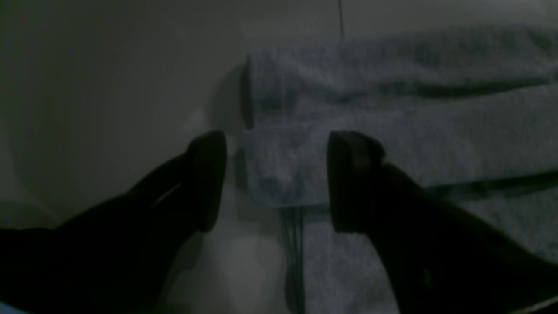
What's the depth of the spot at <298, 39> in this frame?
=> About 0.158 metres
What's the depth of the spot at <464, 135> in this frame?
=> About 0.156 metres
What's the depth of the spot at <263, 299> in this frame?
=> About 0.174 metres
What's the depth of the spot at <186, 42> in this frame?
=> About 0.154 metres
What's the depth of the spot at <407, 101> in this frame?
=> About 0.173 metres
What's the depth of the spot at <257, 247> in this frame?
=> About 0.170 metres
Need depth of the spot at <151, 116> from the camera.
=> About 0.158 metres
